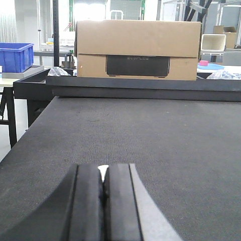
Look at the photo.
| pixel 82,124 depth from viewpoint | 67.2 cm. |
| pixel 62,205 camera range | 8.0 cm. |
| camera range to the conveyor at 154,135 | 61.4 cm. |
